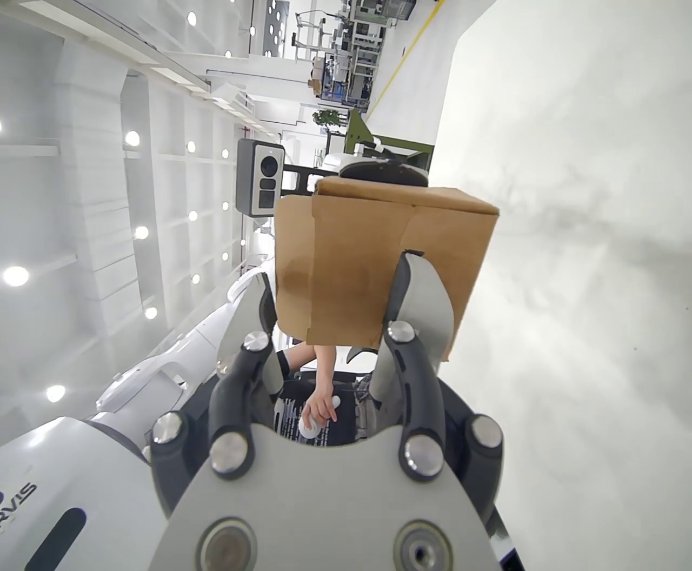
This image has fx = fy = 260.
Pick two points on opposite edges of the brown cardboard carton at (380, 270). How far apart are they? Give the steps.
Actual size ≈ 8.0 cm
Edge pixels: (372, 347), (390, 184)
Size in pixels = √((390 − 372)² + (347 − 184)²) = 164 px
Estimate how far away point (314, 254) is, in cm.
11.6
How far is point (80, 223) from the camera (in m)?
3.296
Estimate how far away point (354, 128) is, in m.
0.912
